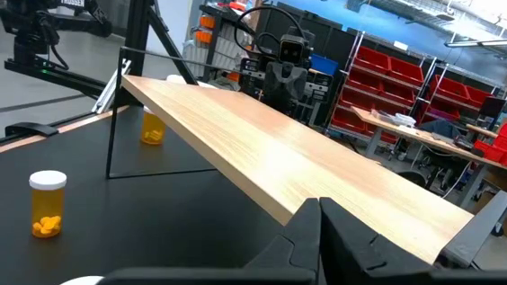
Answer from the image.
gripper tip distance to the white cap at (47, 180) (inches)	11
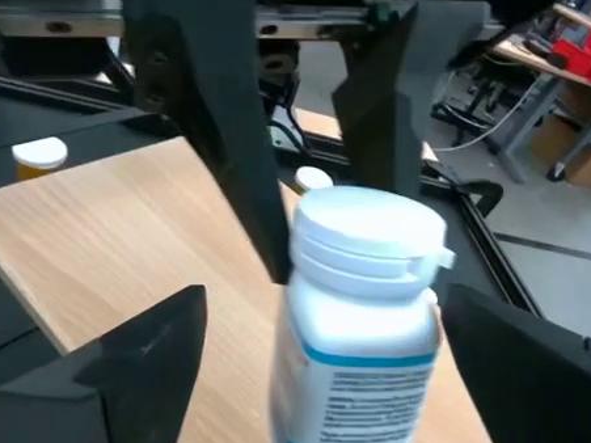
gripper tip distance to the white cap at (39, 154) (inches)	15
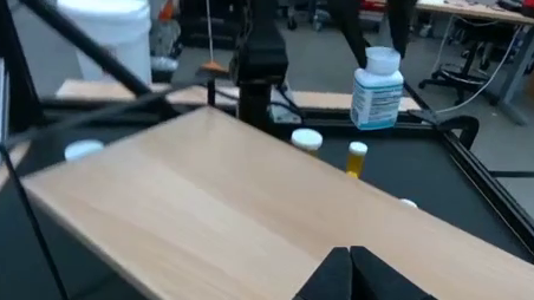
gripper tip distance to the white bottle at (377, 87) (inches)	13
